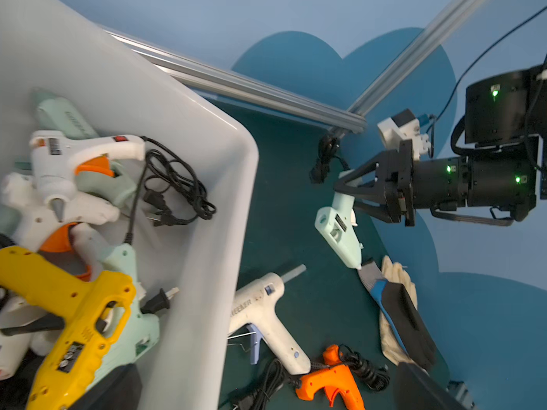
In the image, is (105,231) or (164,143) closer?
(105,231)

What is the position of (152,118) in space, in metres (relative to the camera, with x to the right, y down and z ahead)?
(-0.162, -0.107, 0.350)

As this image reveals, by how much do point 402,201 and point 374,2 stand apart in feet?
1.362

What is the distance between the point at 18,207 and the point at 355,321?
0.512 meters

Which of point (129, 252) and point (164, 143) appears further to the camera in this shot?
point (164, 143)

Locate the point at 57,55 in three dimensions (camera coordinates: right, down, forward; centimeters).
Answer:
(-24.2, -15.6, 29.7)

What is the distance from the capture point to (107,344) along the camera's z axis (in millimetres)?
200

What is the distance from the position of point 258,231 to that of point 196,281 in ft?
0.606

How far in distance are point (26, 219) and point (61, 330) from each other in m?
0.103

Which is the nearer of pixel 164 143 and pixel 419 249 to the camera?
pixel 164 143

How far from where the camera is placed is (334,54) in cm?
58.5

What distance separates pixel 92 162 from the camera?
0.909 feet

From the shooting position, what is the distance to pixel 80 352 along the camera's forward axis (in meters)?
0.186

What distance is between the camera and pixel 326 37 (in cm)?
54.3

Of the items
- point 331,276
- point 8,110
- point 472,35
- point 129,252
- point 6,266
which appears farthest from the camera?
point 472,35

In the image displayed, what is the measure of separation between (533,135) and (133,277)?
1.334ft

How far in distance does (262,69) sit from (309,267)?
1.270ft

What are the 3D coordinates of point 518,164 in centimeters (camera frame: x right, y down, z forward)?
(24.0, -3.6, 26.0)

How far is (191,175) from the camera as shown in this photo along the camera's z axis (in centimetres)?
40.2

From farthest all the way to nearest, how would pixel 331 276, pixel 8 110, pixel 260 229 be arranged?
pixel 331 276
pixel 260 229
pixel 8 110

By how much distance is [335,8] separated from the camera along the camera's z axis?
1.629ft

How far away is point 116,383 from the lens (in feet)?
0.241

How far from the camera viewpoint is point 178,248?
350 mm
